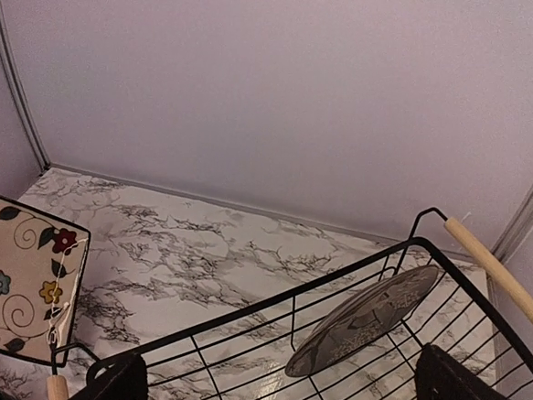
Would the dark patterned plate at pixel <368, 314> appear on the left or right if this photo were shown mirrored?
Left
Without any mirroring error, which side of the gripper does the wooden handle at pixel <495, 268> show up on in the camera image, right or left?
Right
